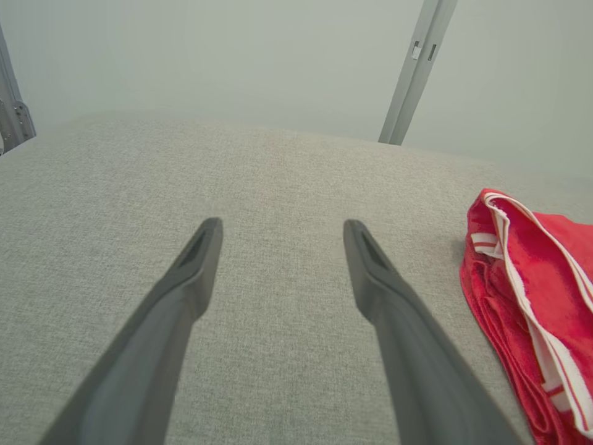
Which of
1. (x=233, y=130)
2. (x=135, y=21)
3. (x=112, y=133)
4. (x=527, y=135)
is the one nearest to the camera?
(x=112, y=133)

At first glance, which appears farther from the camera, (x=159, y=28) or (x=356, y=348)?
(x=159, y=28)

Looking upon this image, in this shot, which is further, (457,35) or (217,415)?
(457,35)

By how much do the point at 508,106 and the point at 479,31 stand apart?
0.696ft

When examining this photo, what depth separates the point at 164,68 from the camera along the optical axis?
70.4 centimetres

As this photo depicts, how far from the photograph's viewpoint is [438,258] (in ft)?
0.906

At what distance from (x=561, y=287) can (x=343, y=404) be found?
0.183 m

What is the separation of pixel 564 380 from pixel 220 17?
0.796m

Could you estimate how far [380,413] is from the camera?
181mm

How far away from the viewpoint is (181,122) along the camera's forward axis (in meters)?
0.446

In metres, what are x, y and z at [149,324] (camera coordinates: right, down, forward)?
(-0.033, 0.023, 0.065)

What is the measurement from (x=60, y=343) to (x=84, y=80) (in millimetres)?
808

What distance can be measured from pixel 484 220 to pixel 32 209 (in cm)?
39.4

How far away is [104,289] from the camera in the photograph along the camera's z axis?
200 mm

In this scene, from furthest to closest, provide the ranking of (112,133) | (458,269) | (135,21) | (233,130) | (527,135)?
1. (527,135)
2. (135,21)
3. (233,130)
4. (112,133)
5. (458,269)

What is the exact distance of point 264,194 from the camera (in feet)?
1.013

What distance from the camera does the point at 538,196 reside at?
41.5 cm

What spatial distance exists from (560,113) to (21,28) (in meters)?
1.374

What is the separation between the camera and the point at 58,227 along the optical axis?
0.234m

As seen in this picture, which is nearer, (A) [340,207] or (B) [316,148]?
(A) [340,207]

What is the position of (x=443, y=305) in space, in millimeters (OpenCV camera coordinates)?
(112, 63, 238)

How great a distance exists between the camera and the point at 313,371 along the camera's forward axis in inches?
7.45

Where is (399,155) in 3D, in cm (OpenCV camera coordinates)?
(15.5, -10.2, 46.0)
